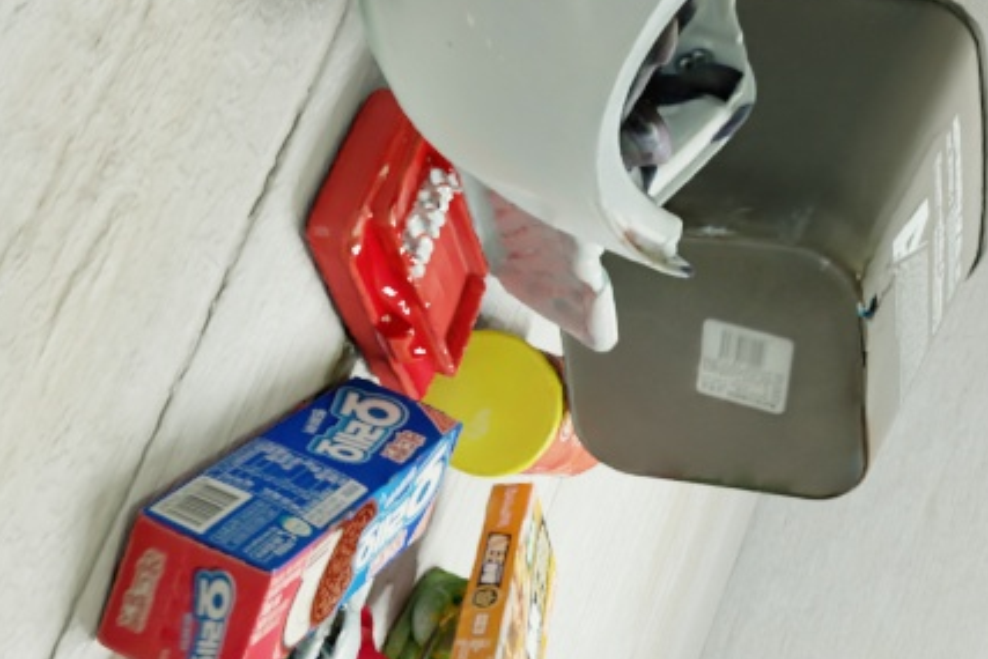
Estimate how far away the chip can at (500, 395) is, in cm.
112.9
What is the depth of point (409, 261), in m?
0.840
